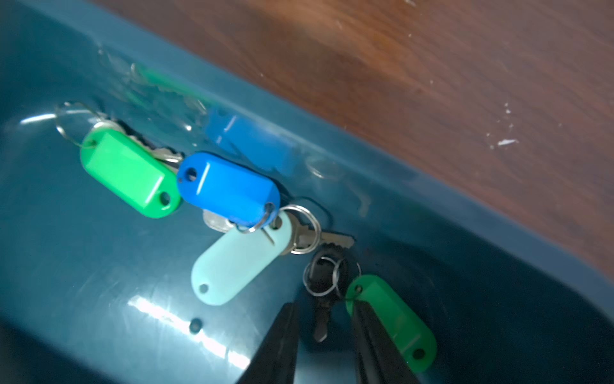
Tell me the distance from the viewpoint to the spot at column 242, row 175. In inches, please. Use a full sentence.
From the viewpoint of this photo, the spot at column 242, row 175 is 4 inches away.
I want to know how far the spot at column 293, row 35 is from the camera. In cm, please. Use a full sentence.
Looking through the camera, the spot at column 293, row 35 is about 12 centimeters away.
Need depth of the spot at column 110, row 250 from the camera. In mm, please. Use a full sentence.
The spot at column 110, row 250 lies at roughly 101 millimeters from the camera.
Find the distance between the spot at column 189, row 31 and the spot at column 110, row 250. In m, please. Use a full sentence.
The actual distance between the spot at column 189, row 31 and the spot at column 110, row 250 is close to 0.11 meters.
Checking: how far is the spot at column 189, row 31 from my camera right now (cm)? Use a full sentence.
The distance from the camera to the spot at column 189, row 31 is 11 centimeters.
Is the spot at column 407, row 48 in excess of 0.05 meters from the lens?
Yep.
